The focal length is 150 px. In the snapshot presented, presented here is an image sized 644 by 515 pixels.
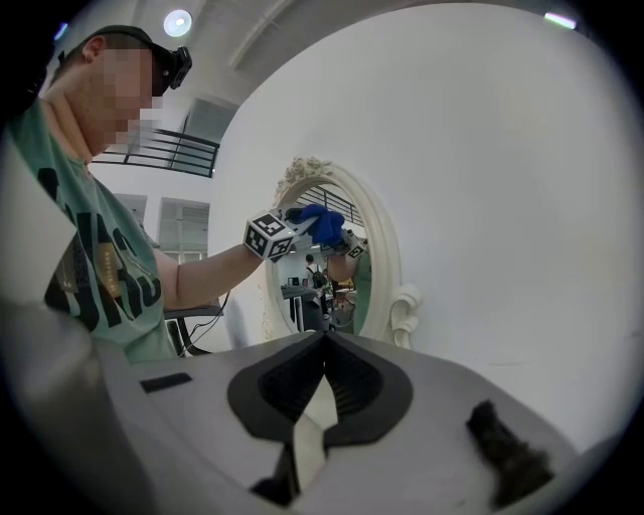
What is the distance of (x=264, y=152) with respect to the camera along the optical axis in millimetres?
734

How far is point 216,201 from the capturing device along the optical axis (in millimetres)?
1555

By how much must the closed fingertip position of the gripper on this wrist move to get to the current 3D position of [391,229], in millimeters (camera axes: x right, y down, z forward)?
(154, -114, 205)

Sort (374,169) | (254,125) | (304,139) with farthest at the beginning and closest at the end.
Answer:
(254,125) > (304,139) > (374,169)

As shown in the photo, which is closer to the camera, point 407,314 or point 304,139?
point 407,314

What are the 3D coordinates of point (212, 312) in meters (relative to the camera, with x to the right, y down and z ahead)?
(-0.667, 0.326, 0.763)

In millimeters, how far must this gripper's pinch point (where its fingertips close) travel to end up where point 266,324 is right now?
634

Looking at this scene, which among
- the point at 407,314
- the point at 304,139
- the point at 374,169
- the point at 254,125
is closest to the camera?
the point at 407,314

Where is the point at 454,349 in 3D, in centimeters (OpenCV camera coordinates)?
(26.4, 18.6, 22.3)

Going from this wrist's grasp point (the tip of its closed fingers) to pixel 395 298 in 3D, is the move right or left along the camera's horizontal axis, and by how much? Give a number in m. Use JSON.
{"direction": "right", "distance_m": 0.148}

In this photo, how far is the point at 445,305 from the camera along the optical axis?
0.808ft

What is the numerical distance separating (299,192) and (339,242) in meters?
0.26

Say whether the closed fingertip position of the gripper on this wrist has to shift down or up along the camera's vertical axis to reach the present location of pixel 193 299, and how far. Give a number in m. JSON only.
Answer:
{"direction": "down", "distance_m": 0.044}

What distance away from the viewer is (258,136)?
0.83m

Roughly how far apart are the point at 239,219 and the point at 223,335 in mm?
769

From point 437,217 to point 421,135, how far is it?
0.662ft

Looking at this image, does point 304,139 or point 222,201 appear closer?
point 304,139

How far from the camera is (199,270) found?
0.29 metres

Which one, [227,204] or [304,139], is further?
[227,204]

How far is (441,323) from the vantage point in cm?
24.8

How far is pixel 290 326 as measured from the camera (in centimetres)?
57.0

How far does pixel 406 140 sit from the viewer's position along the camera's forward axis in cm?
27.9

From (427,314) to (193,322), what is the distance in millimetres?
1033

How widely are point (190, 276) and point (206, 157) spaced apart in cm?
314.4

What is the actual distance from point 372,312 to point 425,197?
0.27 metres

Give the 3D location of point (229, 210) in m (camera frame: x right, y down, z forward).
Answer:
(-0.772, -0.387, 1.100)

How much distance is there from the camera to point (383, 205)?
0.33m
